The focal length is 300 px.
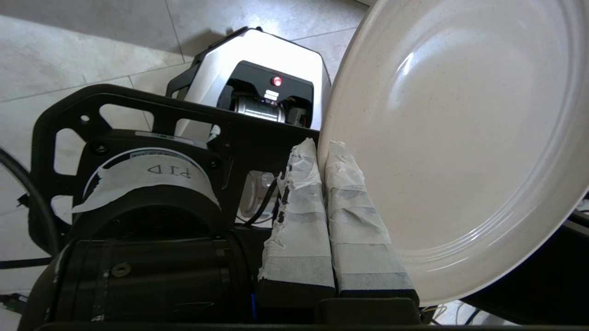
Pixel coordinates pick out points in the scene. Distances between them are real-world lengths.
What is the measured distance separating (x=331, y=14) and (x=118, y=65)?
2.562 feet

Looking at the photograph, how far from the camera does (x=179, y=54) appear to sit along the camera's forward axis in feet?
3.359

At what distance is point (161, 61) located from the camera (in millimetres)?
1015

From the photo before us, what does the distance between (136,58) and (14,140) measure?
46.8 centimetres

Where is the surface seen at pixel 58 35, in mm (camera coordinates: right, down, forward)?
(-710, -406, 880)

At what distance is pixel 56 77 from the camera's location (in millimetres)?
926

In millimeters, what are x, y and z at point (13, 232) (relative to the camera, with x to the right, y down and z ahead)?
(-982, 214, 1028)

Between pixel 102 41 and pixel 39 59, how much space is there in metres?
0.184

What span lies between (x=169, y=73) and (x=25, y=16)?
39.1 centimetres

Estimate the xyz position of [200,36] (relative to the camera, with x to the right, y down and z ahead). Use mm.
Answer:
(-327, -466, 1020)

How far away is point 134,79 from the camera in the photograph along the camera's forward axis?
1.007 metres

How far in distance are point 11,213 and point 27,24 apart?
61.4 cm

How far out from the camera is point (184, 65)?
1.042 metres

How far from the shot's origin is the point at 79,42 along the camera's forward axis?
2.975ft

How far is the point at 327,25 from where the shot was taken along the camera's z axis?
3.792 ft

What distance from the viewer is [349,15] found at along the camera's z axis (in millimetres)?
1162

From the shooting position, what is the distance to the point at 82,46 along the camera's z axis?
914 mm

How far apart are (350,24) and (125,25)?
80.5cm
